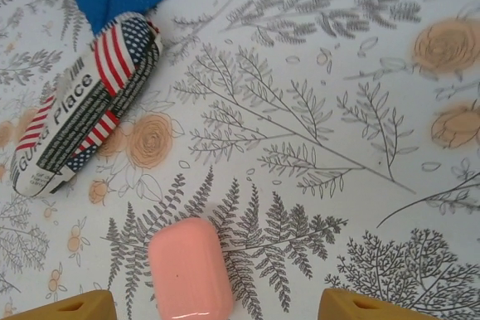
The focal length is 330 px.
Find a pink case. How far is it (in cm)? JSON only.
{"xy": [190, 274], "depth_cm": 16.8}
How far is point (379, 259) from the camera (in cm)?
14.9
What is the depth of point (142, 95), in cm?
23.8
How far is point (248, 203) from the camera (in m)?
0.18
